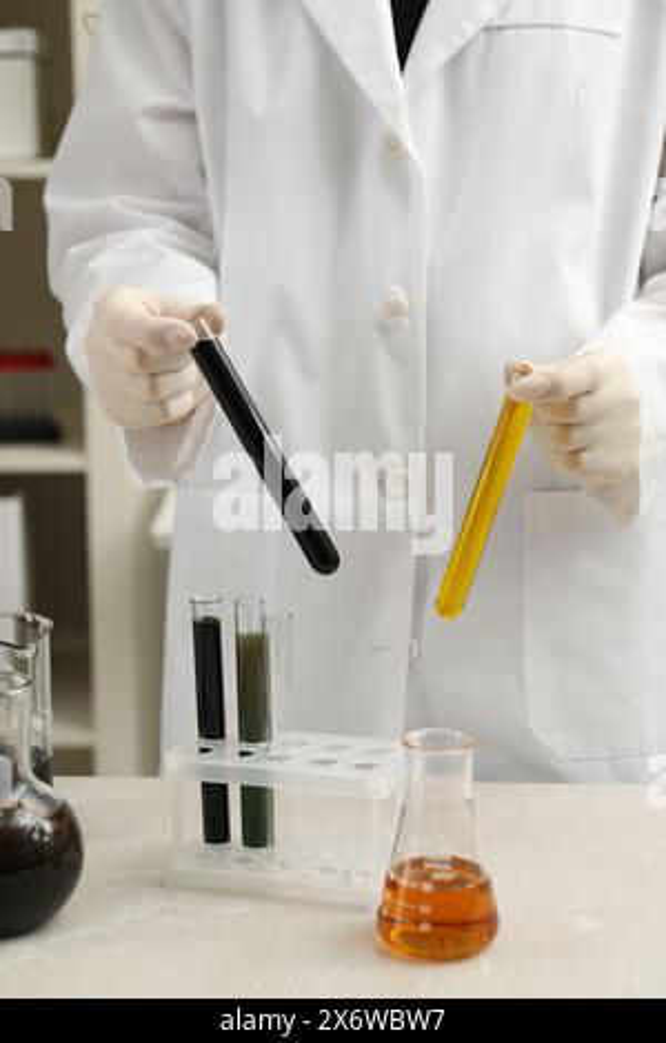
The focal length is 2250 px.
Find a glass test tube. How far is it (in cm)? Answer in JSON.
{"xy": [254, 715], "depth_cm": 129.3}
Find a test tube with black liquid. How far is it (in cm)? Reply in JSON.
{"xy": [263, 451], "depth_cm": 131.3}
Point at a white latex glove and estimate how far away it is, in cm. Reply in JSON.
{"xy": [587, 422], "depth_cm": 145.2}
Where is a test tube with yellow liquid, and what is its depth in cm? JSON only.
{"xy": [482, 507], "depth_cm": 132.5}
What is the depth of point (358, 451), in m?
1.605
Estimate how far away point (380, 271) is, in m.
1.585
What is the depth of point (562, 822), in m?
1.384
